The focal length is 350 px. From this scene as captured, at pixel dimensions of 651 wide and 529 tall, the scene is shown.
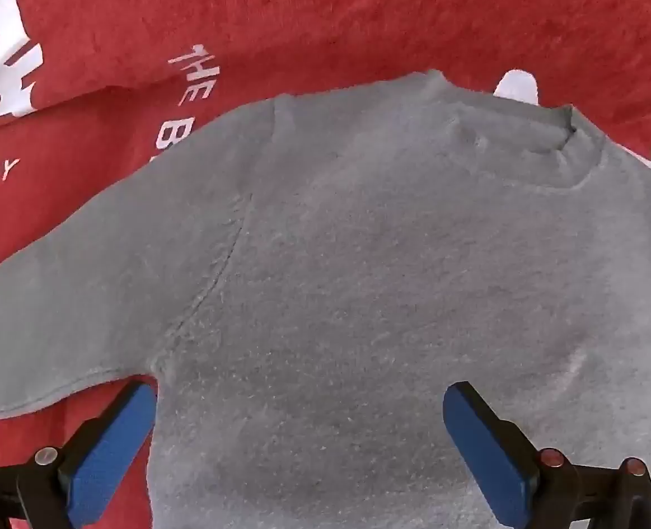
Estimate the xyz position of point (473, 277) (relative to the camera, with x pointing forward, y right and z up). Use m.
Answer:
(0.185, 0.085, -0.006)

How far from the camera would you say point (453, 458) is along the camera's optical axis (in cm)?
15.3

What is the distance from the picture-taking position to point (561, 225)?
0.19m

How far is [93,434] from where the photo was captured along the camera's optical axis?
0.07 m

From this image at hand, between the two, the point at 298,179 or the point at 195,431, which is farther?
the point at 298,179

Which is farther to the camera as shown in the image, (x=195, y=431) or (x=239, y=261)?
(x=239, y=261)

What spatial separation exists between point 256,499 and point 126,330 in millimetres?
125

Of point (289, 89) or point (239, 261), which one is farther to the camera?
point (289, 89)

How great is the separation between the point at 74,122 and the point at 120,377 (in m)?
0.25

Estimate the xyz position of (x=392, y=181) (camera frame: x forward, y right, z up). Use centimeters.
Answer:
(20.2, 4.1, 5.0)

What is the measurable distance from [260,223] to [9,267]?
0.764 feet

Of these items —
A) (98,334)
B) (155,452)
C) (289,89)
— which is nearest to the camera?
(155,452)

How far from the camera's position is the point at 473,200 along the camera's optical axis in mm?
198

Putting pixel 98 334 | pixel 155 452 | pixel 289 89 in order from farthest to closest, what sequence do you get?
1. pixel 289 89
2. pixel 98 334
3. pixel 155 452

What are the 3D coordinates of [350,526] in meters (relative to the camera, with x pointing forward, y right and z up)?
(0.142, 0.016, -0.135)

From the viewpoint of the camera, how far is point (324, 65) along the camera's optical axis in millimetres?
230

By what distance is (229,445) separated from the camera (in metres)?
0.16

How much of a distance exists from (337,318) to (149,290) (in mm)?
114

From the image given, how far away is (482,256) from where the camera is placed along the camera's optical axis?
188 millimetres

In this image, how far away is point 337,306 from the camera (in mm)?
182

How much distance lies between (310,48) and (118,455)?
259 millimetres

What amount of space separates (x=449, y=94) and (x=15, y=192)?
394 millimetres

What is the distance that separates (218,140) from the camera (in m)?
0.22
